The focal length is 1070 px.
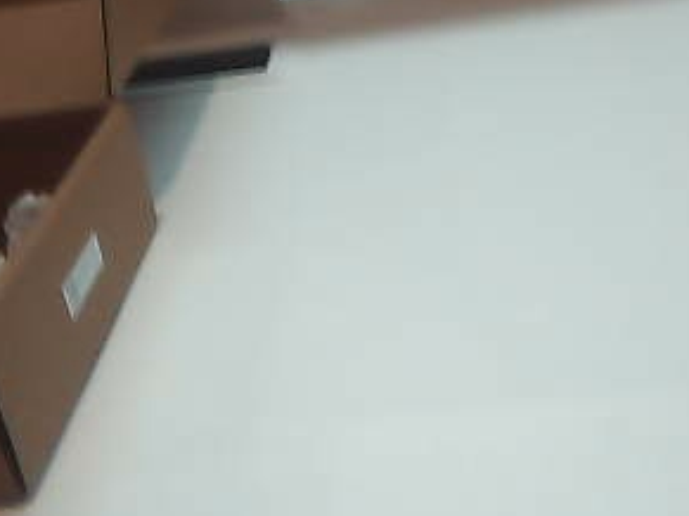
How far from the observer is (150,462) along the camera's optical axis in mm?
356

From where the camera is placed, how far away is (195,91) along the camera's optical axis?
0.650 m

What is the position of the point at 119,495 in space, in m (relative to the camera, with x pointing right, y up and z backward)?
(-0.072, -0.076, -0.344)

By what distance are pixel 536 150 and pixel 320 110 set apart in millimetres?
139

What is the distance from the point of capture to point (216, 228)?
493 mm

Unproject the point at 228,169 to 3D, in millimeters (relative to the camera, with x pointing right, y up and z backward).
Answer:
(-58, 44, -547)

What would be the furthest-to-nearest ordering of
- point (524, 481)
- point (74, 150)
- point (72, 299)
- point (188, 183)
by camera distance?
point (188, 183) → point (74, 150) → point (72, 299) → point (524, 481)

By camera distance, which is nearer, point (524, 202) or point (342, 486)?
point (342, 486)

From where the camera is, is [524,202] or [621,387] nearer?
[621,387]

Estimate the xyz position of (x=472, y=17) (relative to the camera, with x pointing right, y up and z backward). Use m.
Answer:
(0.080, 0.149, -0.677)

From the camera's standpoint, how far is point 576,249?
0.424 m

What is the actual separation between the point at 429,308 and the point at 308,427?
0.075 metres

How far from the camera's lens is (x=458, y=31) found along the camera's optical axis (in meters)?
0.660

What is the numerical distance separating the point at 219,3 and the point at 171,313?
36.3 centimetres

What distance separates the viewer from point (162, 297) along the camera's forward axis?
44.8 cm

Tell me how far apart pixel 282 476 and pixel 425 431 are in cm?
4.8

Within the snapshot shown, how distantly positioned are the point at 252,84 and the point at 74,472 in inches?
13.26

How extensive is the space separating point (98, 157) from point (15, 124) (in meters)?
0.069

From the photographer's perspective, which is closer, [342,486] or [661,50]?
[342,486]

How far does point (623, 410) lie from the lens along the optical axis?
1.104 feet

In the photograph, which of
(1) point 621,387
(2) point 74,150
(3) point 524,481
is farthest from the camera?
(2) point 74,150

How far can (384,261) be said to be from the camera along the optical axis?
44.1cm

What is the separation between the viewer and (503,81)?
583 mm
